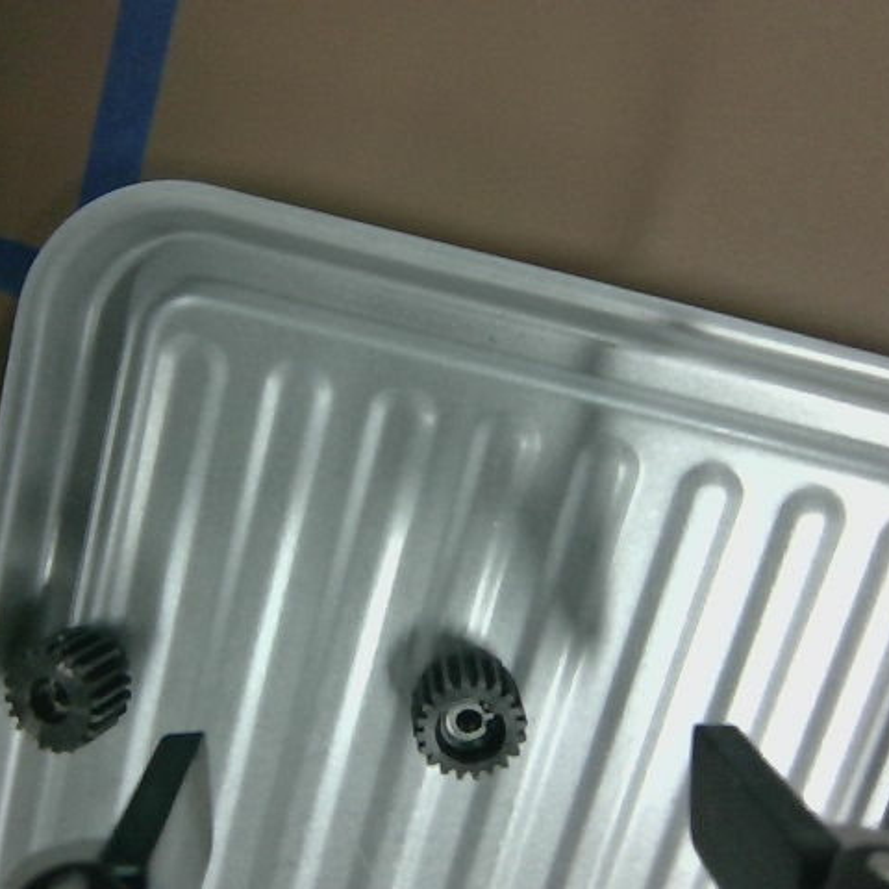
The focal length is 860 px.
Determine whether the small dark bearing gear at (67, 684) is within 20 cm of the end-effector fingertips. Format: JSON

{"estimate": true}

